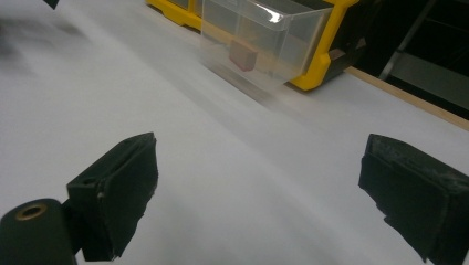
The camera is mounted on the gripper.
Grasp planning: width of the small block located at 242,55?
2.3 centimeters
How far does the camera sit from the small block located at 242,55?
25.8 centimeters
